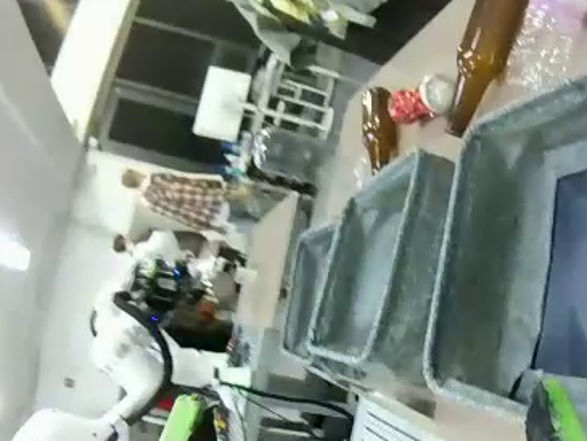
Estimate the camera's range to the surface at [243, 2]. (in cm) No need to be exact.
158 cm
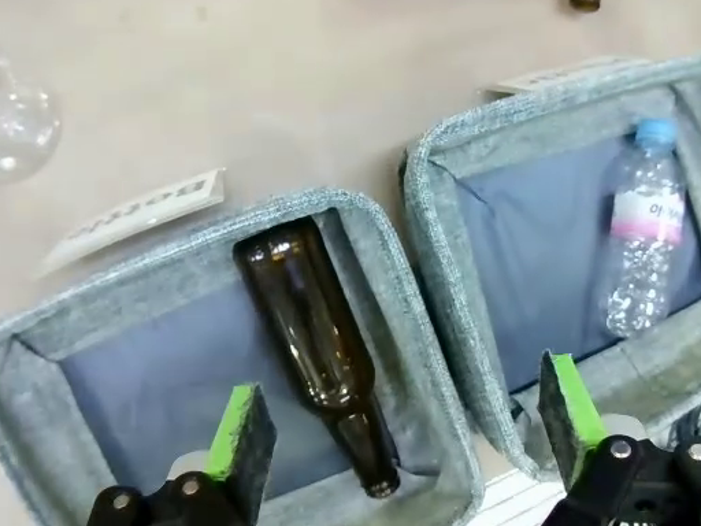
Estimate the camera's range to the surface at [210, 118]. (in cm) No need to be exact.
32 cm
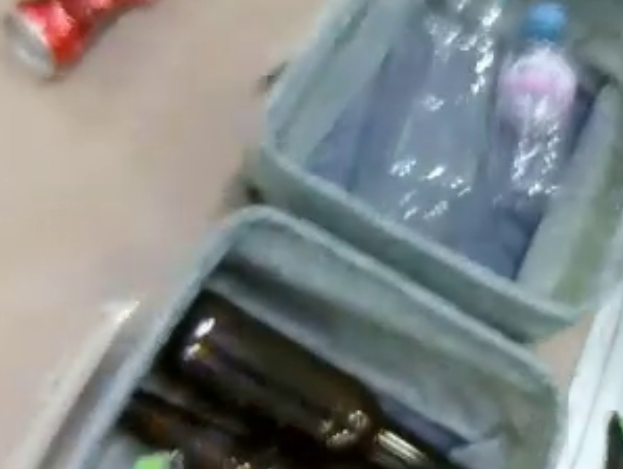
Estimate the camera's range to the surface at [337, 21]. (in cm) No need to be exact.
46 cm
